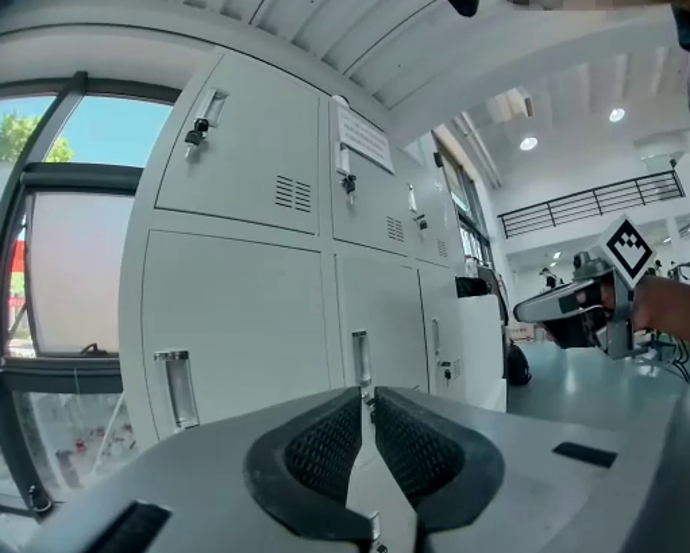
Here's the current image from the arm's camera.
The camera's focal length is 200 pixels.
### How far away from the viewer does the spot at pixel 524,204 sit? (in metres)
4.545

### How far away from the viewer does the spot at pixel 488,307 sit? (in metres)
0.842

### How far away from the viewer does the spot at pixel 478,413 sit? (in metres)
0.059

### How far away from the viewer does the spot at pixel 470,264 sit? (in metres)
1.001

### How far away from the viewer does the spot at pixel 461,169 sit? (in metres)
4.636

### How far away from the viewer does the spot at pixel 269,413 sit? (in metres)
0.077

